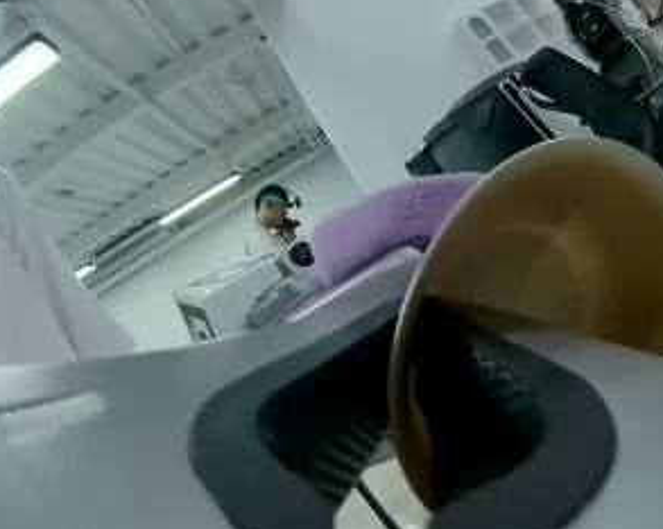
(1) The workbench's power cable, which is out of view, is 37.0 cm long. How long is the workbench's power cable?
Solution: The workbench's power cable is 37.0 cm long.
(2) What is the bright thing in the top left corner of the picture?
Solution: A ceiling light
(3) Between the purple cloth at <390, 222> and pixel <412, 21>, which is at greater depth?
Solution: Pixel <412, 21>.
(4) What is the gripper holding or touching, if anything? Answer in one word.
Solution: Cup
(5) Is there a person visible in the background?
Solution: Yes, there is.
